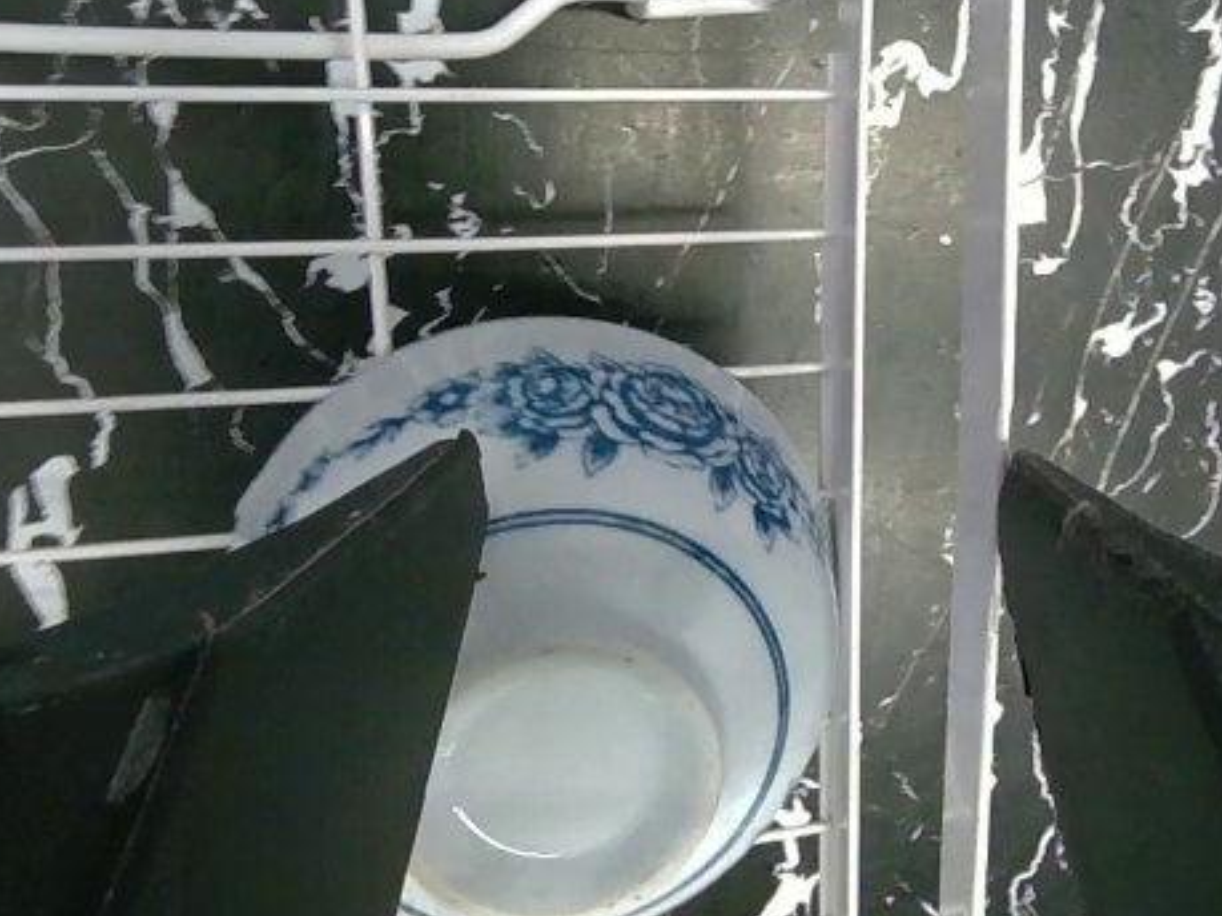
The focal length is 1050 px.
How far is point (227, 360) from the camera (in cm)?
22.5
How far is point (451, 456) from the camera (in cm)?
13.7
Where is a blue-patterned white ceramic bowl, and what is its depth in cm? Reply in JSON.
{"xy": [581, 675], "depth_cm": 15.2}
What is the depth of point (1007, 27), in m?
0.13
